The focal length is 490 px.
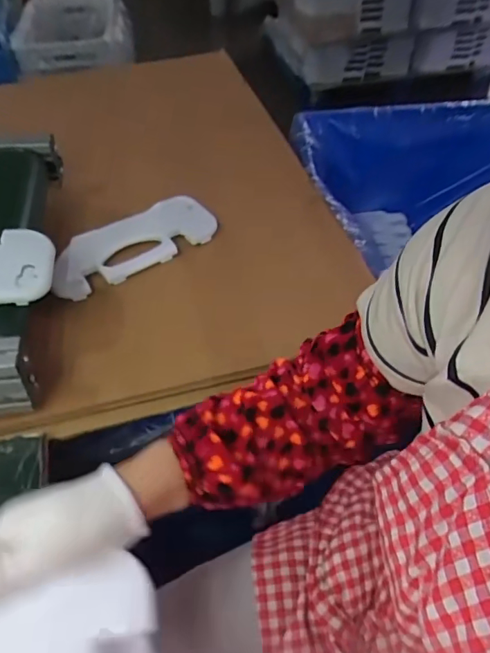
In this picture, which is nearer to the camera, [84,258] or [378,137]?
[84,258]

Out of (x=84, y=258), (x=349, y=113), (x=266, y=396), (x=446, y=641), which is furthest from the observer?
(x=349, y=113)

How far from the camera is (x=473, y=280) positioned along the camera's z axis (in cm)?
25.0

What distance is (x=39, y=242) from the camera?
0.594 m

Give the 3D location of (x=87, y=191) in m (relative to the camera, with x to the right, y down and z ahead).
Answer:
(-0.278, -0.239, 0.872)

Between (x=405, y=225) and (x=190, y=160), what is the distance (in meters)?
0.788

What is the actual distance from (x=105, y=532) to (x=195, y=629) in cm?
15.5

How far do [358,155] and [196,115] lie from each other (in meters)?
0.607

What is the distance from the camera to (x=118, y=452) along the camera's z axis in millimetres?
623

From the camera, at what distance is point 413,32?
2272 mm

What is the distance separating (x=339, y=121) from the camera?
1027 millimetres

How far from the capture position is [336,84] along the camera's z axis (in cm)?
239.3

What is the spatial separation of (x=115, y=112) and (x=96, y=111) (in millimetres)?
61

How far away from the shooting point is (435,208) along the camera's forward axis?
1.202 m

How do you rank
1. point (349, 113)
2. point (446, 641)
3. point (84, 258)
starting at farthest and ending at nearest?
point (349, 113) → point (84, 258) → point (446, 641)

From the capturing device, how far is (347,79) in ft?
7.818

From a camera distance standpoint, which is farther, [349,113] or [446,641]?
[349,113]

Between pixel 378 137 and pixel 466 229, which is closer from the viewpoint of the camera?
pixel 466 229

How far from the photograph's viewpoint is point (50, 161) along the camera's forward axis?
79.4cm

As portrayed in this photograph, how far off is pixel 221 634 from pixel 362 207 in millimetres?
967

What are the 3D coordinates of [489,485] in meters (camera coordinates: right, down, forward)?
(0.118, 0.076, 0.237)

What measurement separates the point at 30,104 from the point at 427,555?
165.4 cm

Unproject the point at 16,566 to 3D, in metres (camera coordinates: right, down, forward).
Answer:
(-0.145, 0.153, 0.313)
